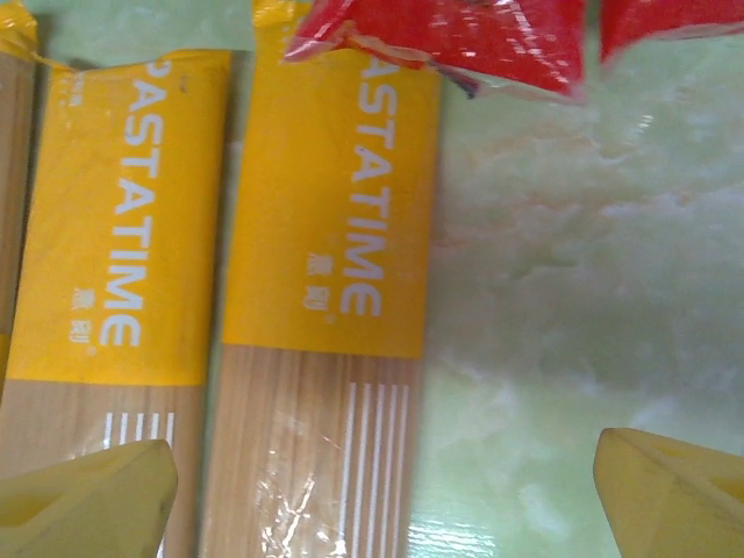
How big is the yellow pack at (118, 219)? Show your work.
Real span ~ 13.7 cm
Edges: (106, 383), (131, 66)
Span in pixels = sqrt((131 - 106)**2 + (383 - 66)**2) = 318 px
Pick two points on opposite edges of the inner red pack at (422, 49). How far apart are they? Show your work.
Real span ~ 8.4 cm
Edges: (288, 49), (581, 49)
Span in pixels = 581 - 288 = 293 px
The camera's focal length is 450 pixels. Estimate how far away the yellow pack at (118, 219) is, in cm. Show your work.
Distance = focal length * real span / span in pixels = 450 * 13.7 / 318 = 19.4 cm
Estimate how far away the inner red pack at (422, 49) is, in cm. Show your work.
Distance = focal length * real span / span in pixels = 450 * 8.4 / 293 = 12.9 cm
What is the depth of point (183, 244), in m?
0.19
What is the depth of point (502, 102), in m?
0.21
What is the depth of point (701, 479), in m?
0.07
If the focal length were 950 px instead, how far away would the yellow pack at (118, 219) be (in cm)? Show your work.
Distance = focal length * real span / span in pixels = 950 * 13.7 / 318 = 40.9 cm
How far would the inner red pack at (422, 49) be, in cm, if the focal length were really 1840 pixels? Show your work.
Distance = focal length * real span / span in pixels = 1840 * 8.4 / 293 = 52.8 cm
